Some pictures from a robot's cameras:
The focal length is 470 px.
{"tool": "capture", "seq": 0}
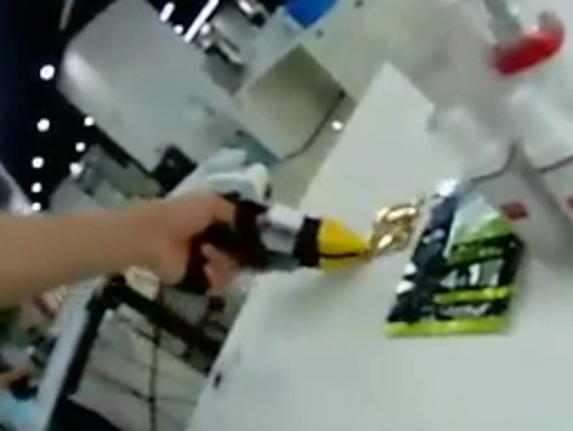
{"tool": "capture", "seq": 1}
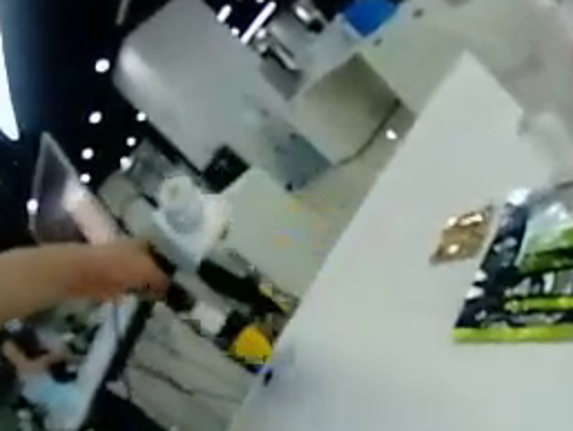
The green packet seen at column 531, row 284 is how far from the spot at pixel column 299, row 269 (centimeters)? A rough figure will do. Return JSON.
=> {"result_cm": 192}
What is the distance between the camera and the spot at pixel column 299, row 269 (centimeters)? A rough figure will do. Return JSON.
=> {"result_cm": 220}
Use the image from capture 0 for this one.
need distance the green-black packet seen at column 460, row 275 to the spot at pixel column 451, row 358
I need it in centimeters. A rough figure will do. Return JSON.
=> {"result_cm": 7}
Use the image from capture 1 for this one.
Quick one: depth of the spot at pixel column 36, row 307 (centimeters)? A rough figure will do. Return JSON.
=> {"result_cm": 43}
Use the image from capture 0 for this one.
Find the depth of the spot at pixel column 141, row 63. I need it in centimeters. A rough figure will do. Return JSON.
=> {"result_cm": 453}
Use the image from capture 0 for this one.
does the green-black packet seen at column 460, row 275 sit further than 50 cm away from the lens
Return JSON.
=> {"result": false}
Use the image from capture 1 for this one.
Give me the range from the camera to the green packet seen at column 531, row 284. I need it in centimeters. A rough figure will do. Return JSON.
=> {"result_cm": 29}
